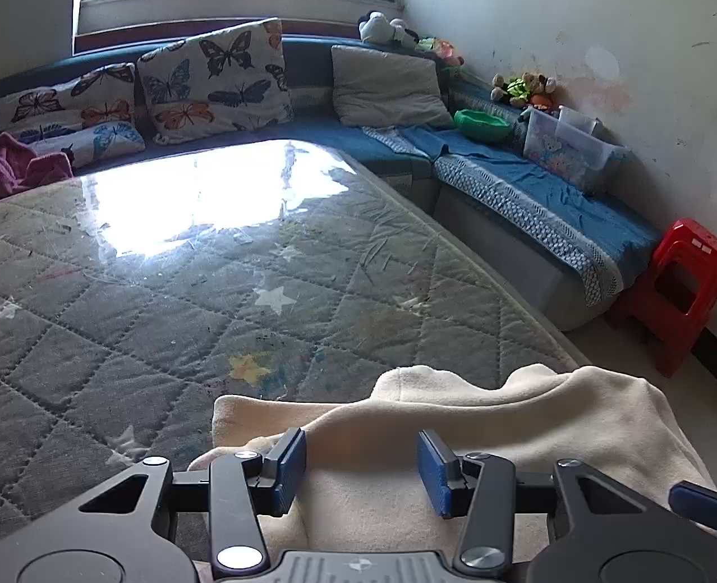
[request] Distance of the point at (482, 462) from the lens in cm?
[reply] roughly 9.5 cm
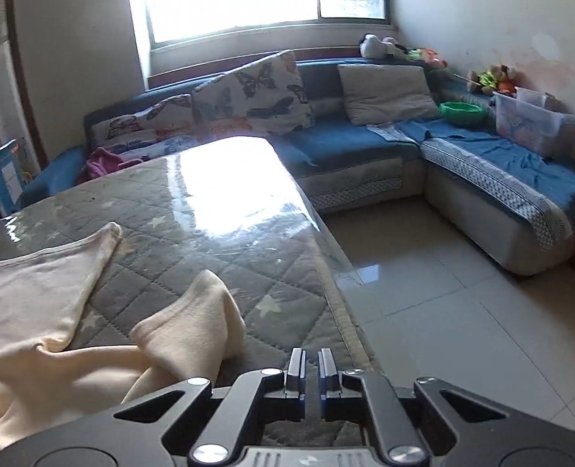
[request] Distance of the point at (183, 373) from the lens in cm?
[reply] roughly 15.3 cm
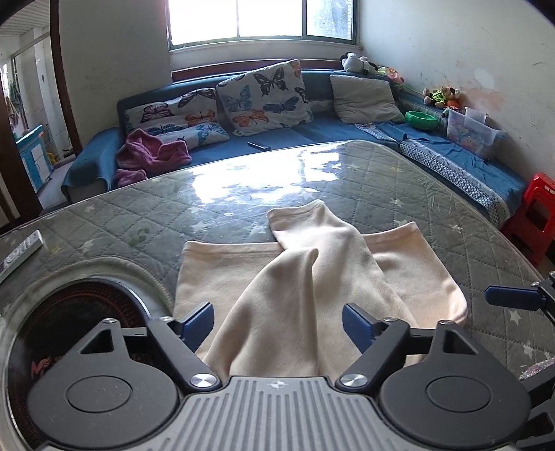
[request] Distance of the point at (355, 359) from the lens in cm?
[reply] roughly 16.4 cm
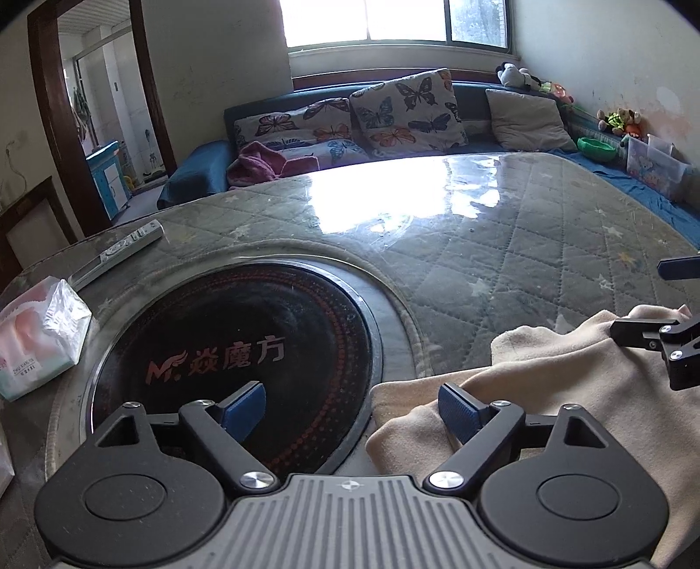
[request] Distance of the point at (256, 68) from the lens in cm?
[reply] roughly 136.1 cm
